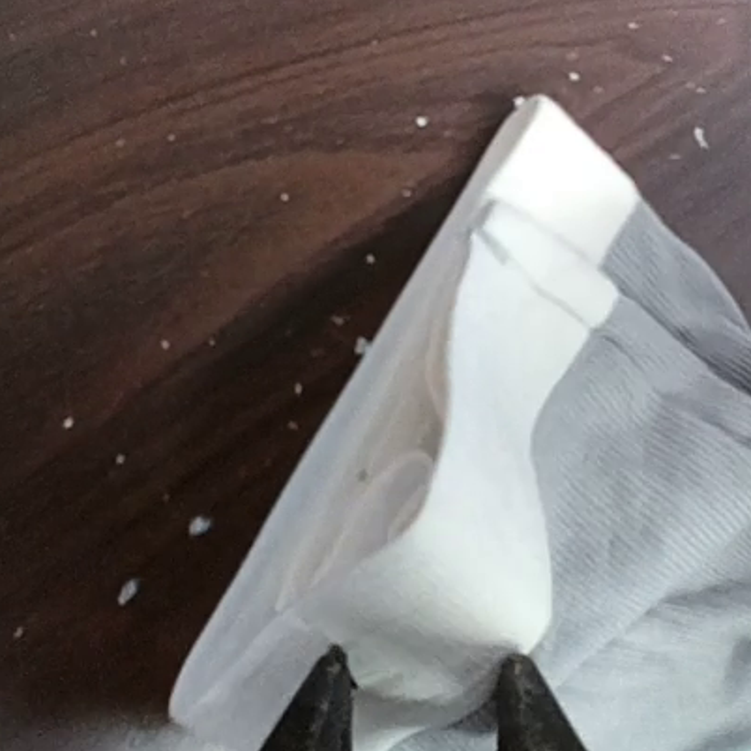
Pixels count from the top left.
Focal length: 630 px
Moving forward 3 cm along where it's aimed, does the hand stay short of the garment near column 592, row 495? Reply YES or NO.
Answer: YES
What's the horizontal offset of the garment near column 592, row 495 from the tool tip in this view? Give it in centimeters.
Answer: 3.5 cm right
